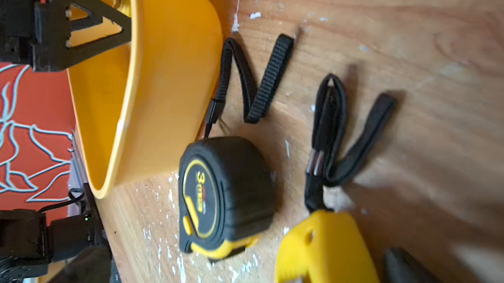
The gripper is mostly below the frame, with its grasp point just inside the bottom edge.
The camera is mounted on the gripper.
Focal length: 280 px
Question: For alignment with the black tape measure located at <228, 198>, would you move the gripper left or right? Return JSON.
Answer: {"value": "left"}

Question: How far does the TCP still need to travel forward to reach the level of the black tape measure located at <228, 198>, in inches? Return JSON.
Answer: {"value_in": 1.5}

